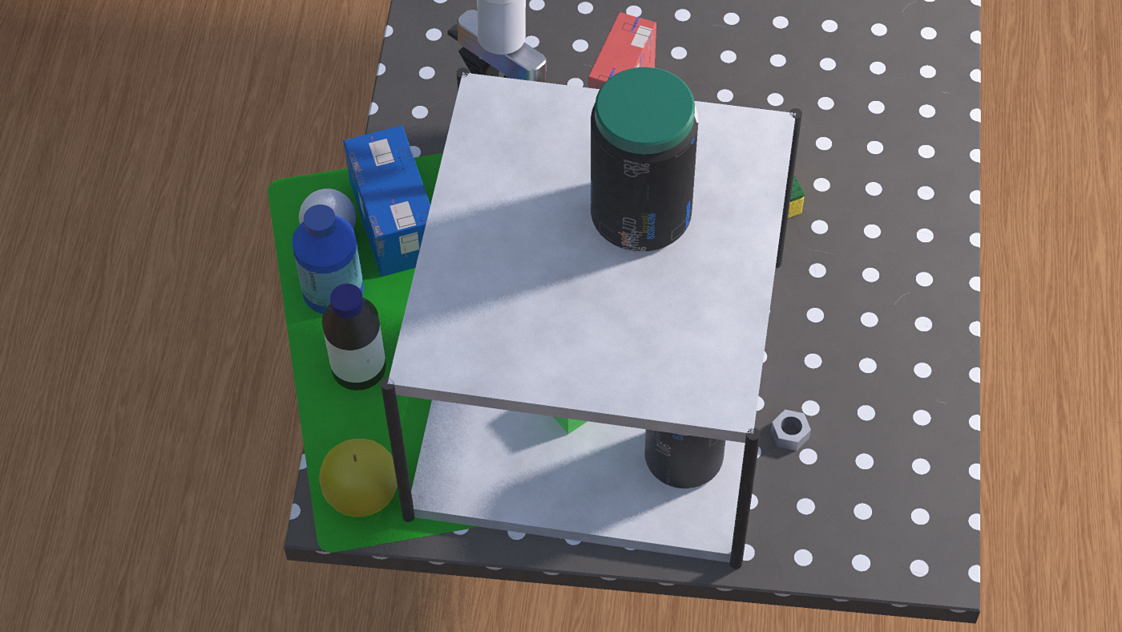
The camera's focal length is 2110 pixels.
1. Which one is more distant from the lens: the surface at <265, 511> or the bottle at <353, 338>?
the surface at <265, 511>
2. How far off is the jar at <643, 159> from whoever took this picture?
171 centimetres
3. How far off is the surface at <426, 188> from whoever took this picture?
216 centimetres
